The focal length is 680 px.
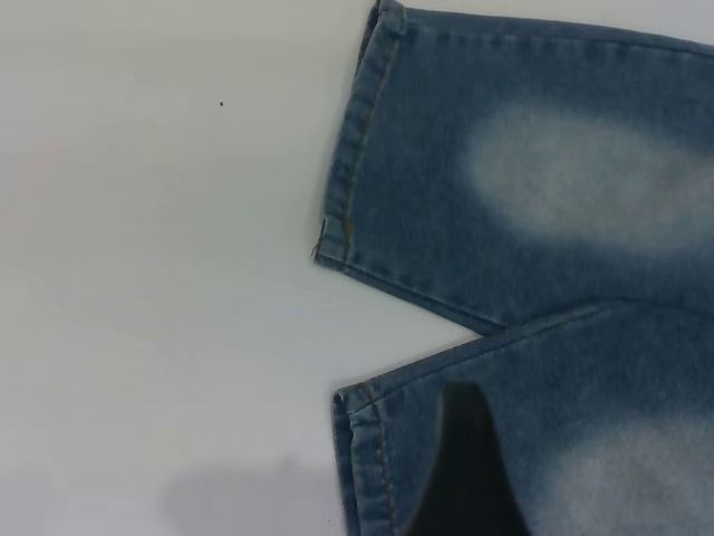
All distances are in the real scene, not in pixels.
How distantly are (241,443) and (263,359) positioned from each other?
44 mm

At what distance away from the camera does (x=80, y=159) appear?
14.98 inches

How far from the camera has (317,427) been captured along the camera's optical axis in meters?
0.34

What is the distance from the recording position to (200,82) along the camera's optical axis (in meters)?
0.42

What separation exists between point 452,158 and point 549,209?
0.06 meters

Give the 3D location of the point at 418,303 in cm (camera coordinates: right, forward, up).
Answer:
(2.9, 36.4, -1.5)

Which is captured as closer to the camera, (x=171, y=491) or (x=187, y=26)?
(x=171, y=491)

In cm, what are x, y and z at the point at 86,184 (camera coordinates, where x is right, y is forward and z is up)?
(-15.1, 37.4, 5.0)

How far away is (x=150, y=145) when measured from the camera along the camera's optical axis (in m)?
0.39

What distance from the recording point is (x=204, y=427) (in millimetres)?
331

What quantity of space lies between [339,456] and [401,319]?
80 mm

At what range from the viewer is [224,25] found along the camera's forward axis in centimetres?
44.7

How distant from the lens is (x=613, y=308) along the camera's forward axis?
0.37m

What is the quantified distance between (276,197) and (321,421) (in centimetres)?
13.4

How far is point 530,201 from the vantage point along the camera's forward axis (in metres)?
0.39

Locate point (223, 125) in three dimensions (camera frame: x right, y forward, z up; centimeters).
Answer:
(-8.4, 41.2, 9.0)

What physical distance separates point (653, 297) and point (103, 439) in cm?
28.8

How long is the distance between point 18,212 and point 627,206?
0.33 metres

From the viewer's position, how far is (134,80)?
41.3cm
